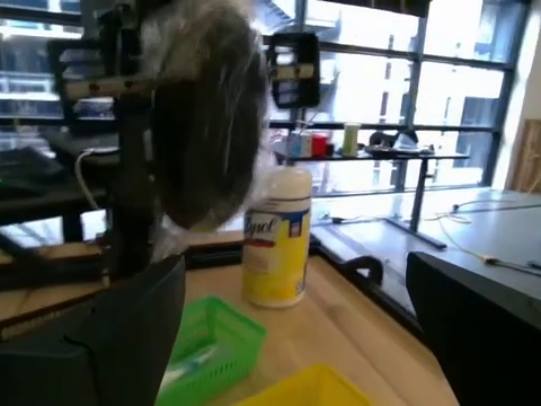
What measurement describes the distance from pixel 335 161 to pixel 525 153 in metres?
3.35

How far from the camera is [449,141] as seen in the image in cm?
446.9

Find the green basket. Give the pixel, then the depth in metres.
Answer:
(205, 337), 0.494 metres

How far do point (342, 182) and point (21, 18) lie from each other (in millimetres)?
3188

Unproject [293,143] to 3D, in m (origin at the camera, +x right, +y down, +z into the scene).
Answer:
(0.150, -0.384, 2.387)

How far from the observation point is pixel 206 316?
501mm

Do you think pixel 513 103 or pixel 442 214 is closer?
pixel 442 214

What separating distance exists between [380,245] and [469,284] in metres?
3.08

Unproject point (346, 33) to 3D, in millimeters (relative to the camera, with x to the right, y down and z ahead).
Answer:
(789, -1758, 3795)

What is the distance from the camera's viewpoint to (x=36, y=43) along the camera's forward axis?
283.5cm

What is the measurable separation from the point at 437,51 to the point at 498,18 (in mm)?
868

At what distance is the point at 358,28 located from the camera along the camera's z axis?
382.3cm

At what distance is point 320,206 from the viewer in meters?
3.83

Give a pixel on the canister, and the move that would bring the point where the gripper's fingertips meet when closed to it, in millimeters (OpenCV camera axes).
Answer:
(276,239), offset (-1, 35, 433)

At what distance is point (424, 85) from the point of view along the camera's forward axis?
13.703 feet

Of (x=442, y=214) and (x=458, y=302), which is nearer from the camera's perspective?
(x=458, y=302)

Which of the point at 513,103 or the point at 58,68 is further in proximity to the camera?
the point at 513,103

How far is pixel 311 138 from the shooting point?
2.39 m

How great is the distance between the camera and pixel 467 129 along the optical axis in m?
4.47
